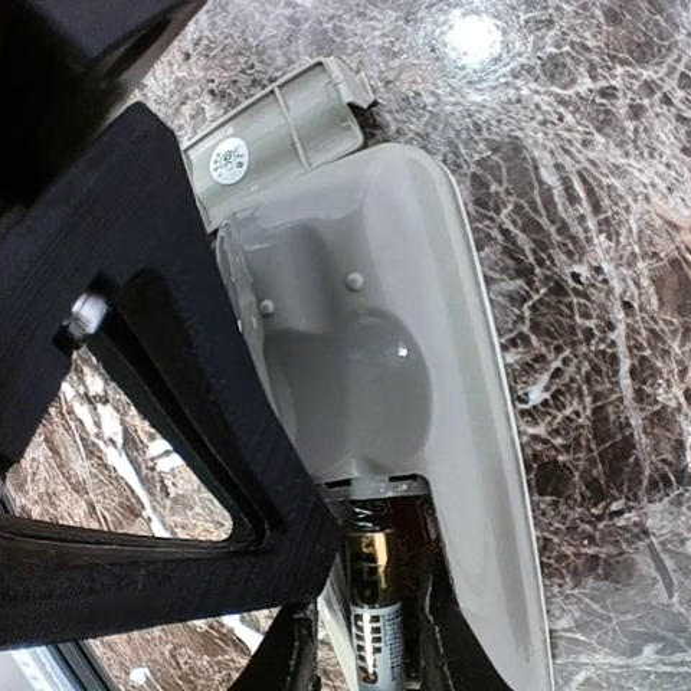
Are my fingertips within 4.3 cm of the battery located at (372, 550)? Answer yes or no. yes
